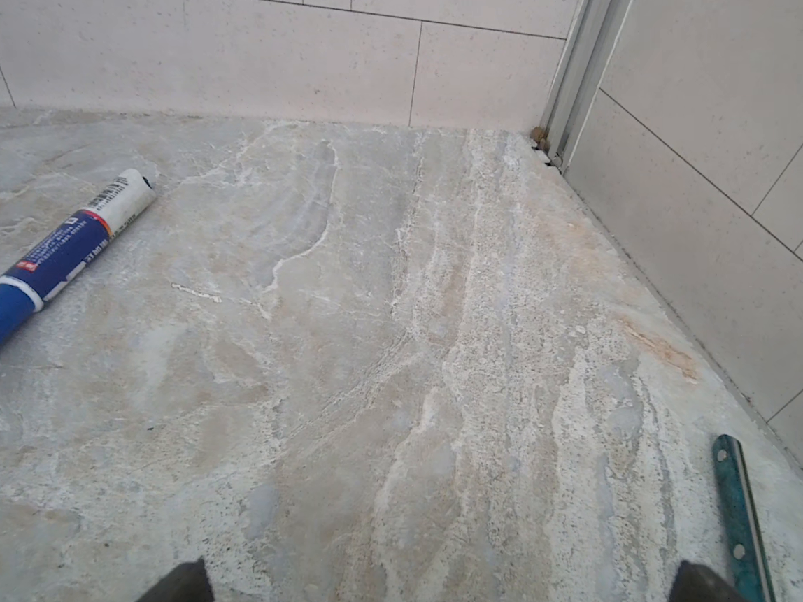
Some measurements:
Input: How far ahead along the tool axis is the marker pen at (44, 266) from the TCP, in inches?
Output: 5.7 inches.
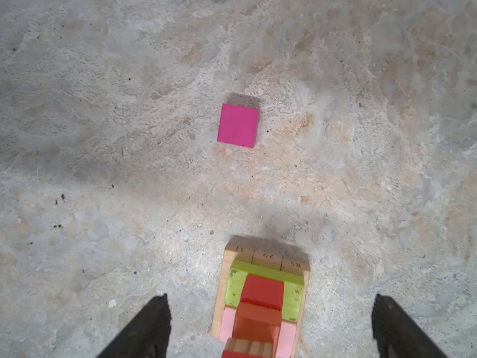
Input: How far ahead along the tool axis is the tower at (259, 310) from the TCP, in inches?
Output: 2.5 inches.
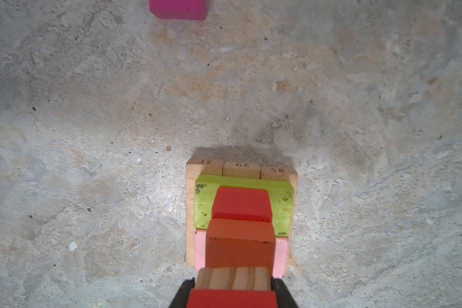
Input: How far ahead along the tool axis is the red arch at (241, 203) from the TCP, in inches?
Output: 1.4 inches.
